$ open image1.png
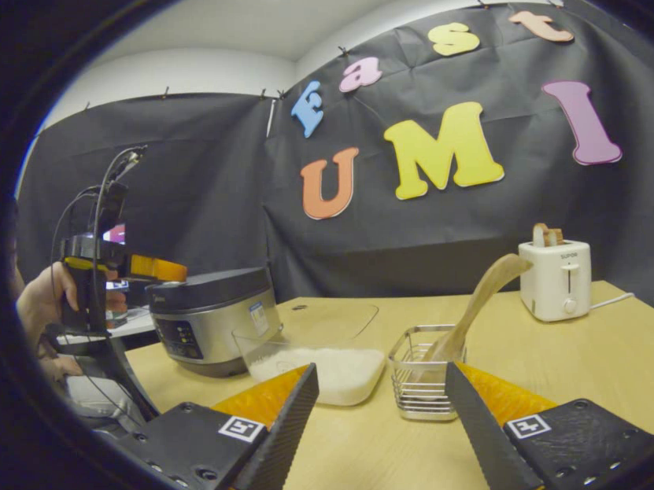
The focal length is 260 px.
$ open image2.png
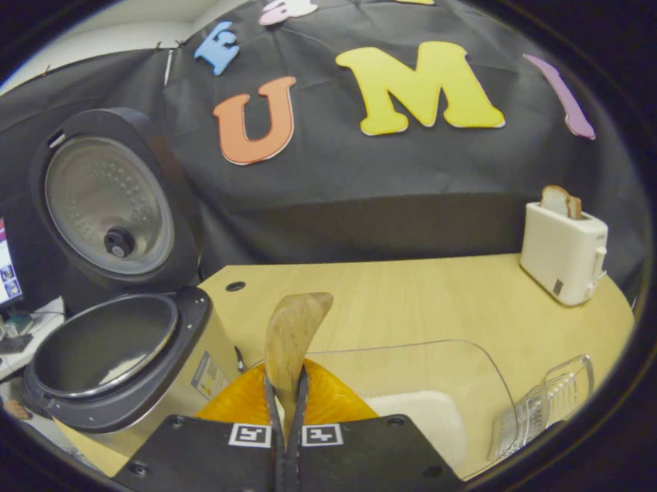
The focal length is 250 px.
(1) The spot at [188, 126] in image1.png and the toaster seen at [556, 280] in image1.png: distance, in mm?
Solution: 1575 millimetres
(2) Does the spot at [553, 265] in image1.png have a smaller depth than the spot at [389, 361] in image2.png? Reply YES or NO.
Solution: NO
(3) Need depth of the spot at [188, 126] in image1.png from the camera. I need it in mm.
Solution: 1062 millimetres
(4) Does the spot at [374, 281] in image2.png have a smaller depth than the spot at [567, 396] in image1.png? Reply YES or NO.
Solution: NO
